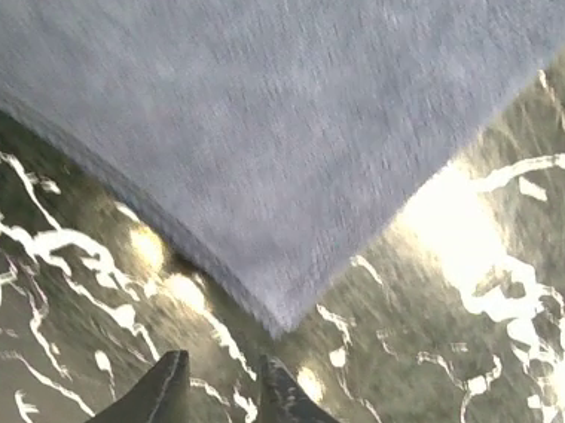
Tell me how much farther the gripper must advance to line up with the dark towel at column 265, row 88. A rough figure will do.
9 centimeters from the fingertips.

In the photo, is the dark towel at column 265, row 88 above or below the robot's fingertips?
In the photo, the dark towel at column 265, row 88 is above the robot's fingertips.

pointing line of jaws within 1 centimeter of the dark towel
no

